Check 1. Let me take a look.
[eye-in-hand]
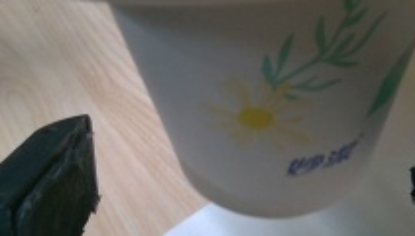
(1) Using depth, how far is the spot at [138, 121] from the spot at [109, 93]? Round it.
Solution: distance from the spot at [138, 121] to the spot at [109, 93] is roughly 4 centimetres
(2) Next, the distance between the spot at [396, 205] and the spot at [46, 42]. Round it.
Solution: The direct distance between the spot at [396, 205] and the spot at [46, 42] works out to 30 centimetres.
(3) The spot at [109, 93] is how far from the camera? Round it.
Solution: The depth of the spot at [109, 93] is 30 centimetres.
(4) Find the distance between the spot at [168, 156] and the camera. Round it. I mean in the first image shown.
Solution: The z-distance from the camera to the spot at [168, 156] is 25 centimetres.
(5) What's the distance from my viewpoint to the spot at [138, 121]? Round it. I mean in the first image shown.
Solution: Looking through the camera, the spot at [138, 121] is about 27 centimetres away.
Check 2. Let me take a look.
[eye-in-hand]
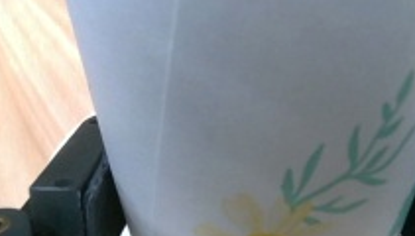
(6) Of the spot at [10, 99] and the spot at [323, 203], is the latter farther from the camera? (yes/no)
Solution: No
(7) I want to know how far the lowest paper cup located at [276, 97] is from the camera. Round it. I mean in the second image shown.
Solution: The lowest paper cup located at [276, 97] is at a depth of 5 centimetres.
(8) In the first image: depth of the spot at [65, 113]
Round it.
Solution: The spot at [65, 113] lies at roughly 29 centimetres from the camera.
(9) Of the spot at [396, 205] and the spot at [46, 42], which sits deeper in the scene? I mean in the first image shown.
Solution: Between the spot at [396, 205] and the spot at [46, 42], the one lying at greater depth is the spot at [46, 42].
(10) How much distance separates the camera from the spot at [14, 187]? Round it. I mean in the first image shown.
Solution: As far as I can tell, the spot at [14, 187] is 7 centimetres from the camera.
